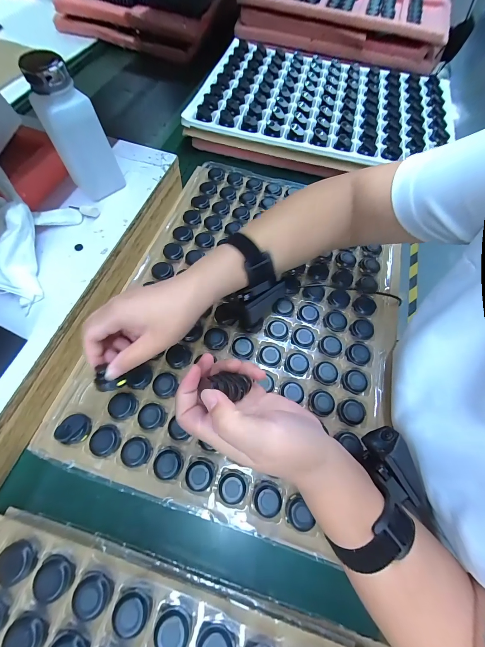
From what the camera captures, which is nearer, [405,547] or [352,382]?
[405,547]

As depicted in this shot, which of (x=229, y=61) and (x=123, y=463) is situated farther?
(x=229, y=61)

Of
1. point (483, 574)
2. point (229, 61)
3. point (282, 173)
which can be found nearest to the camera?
point (483, 574)

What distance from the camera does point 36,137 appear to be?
34.8 cm

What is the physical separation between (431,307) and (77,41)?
1.08 metres

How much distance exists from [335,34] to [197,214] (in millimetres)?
576

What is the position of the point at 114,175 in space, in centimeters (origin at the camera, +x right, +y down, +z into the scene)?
(-17.4, -20.1, 34.9)

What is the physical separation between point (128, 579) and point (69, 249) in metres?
0.35

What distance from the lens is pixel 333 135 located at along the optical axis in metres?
0.47

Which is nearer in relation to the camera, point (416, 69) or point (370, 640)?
point (370, 640)

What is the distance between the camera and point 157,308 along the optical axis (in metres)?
0.24

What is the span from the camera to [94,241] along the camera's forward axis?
12.97 inches

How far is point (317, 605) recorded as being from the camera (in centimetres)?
24.2

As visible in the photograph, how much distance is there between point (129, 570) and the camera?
22.5 cm

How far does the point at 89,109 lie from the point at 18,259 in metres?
0.18

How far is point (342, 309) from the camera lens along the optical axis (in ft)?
1.19

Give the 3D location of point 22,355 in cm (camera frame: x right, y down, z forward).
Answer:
(-22.4, 3.3, 26.2)

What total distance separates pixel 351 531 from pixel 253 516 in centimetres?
10.3

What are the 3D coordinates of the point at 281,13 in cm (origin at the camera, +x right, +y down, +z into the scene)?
(8.9, -70.8, 58.9)

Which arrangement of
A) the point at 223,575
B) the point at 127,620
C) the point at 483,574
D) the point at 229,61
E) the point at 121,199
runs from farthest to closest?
1. the point at 229,61
2. the point at 121,199
3. the point at 223,575
4. the point at 127,620
5. the point at 483,574

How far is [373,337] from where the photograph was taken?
1.128 ft

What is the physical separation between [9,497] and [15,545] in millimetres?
53

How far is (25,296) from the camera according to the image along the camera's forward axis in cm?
28.0
